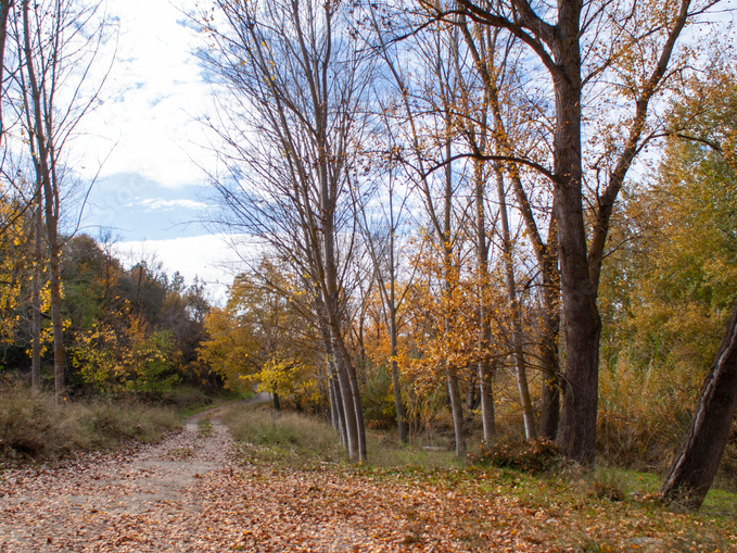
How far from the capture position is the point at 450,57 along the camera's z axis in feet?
47.1

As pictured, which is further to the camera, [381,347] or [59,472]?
[381,347]

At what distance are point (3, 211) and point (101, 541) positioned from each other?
1483 cm

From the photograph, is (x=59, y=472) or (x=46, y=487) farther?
(x=59, y=472)

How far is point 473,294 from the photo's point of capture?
34.9 ft

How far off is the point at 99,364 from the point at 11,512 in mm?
19226

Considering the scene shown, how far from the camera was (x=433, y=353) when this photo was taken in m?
10.5

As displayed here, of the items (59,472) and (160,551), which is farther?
(59,472)

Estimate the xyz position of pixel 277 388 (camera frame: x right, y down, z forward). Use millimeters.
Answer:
(-4568, 5541, 27383)

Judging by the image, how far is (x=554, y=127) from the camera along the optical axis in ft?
28.7

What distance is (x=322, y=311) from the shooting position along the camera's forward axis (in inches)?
524

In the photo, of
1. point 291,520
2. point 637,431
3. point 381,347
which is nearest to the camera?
point 291,520

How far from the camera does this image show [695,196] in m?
15.7

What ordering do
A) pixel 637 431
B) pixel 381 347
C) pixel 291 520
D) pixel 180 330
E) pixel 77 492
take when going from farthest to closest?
pixel 180 330 > pixel 381 347 > pixel 637 431 > pixel 77 492 > pixel 291 520

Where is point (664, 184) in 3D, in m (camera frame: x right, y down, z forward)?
(8.69, -2.73, 17.04)

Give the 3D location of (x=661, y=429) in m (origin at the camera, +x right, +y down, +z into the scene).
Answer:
(6.93, 3.64, 13.80)

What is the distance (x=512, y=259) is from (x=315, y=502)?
6.80 meters

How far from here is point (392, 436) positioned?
2427cm

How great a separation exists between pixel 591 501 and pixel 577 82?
5567 mm

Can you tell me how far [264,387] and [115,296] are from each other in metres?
12.9

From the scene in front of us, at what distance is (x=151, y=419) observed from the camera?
747 inches

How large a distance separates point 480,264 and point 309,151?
4451mm

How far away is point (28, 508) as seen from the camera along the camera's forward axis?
6700 mm
